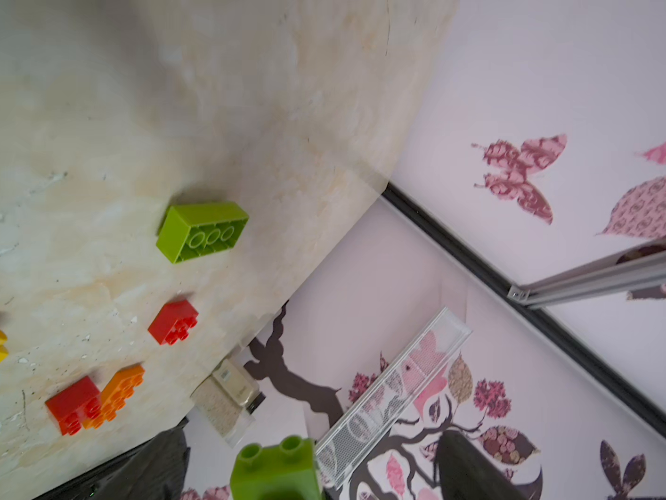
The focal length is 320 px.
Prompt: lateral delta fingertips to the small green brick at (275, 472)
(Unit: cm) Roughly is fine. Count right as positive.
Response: -1

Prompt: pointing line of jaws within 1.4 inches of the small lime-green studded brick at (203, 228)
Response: no

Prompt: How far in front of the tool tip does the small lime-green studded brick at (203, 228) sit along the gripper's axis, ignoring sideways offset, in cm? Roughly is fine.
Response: 15

